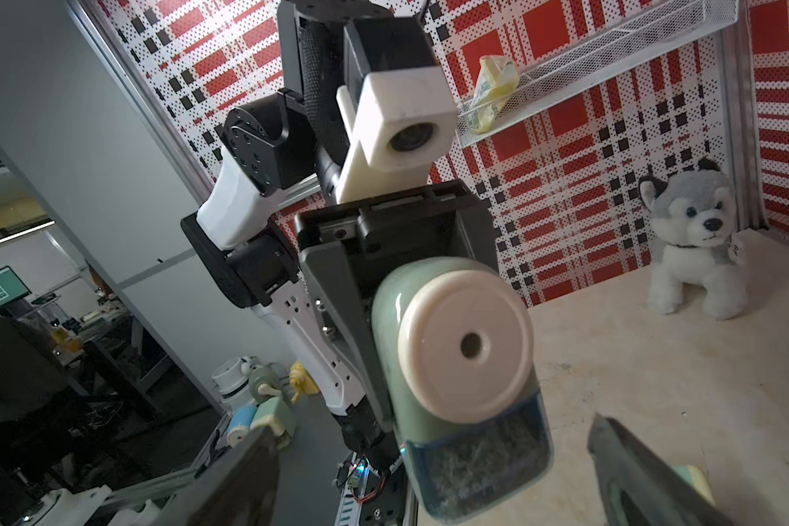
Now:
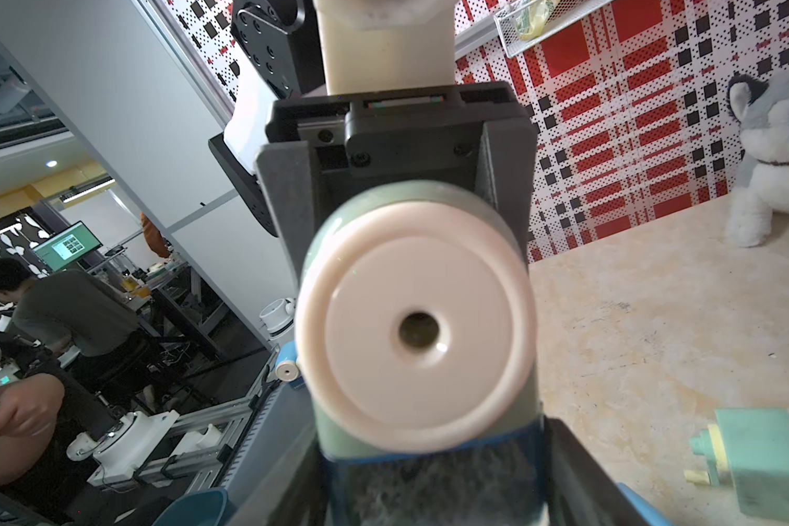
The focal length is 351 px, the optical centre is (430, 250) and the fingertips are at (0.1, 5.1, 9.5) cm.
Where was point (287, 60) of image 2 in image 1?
[271, 165]
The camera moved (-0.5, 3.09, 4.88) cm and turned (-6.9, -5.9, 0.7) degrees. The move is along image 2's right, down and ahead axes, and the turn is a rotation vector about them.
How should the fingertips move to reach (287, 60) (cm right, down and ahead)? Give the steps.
In image 1: (271, 165)
Lens distortion: small, but non-square pixels can throw off triangulation
Estimated depth ≈ 21.7 cm
Right of the camera ≈ -8.9 cm
Down from the camera ≈ -11.0 cm
From the fingertips = (right, down, depth) - fingertips = (-8.9, -11.0, 21.7) - (0.1, 5.1, 9.5) = (-9.0, -16.1, 12.2) cm
Between the fingers? no
